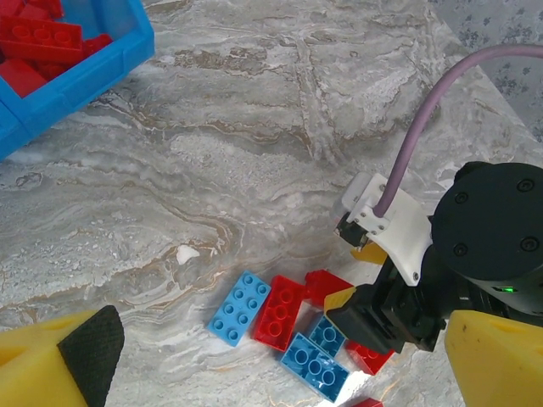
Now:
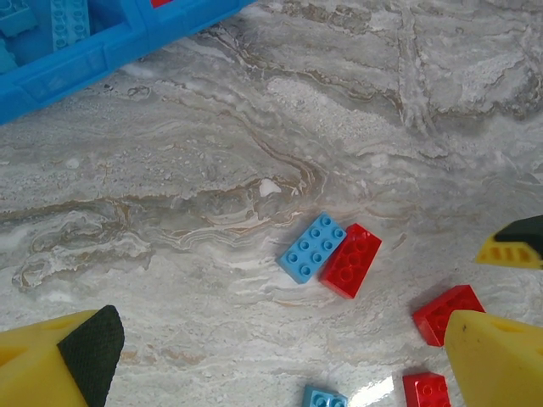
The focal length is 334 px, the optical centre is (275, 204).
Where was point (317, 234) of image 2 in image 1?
[241, 295]
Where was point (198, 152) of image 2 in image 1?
[106, 232]
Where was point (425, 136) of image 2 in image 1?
[335, 166]
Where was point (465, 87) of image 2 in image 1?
[366, 110]
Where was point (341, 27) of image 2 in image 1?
[238, 70]
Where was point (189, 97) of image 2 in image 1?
[87, 175]
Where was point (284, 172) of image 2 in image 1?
[200, 234]
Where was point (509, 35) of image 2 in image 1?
[399, 51]
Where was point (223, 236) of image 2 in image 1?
[146, 316]
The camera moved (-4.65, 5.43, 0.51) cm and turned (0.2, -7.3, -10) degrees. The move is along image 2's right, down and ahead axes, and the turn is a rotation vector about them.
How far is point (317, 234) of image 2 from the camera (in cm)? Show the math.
Match in image 1: (241, 295)
Lens distortion: small
Without the rotation = (241, 295) rotated by (-0.2, 7.3, 10) degrees = (268, 292)
Parallax in y = 292 - 234 = 58 px
Pixels from centre = 292 - 204 = 88 px
Depth = (focal length × move down - pixels from centre × move ahead) / parallax = (334 × 5.43 - 88 × 0.51) / 58 = (1813.62 - 44.88) / 58 = 1768.74 / 58 = 30.5 cm
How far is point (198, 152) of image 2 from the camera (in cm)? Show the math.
Match in image 1: (106, 232)
Lens distortion: small
Without the rotation = (106, 232) rotated by (-0.2, 7.3, 10) degrees = (154, 207)
Parallax in y = 207 - 152 = 55 px
Pixels from centre = 207 - 204 = 3 px
Depth = (focal length × move down - pixels from centre × move ahead) / parallax = (334 × 5.43 - 3 × 0.51) / 55 = (1813.62 - 1.53) / 55 = 1812.09 / 55 = 32.9 cm
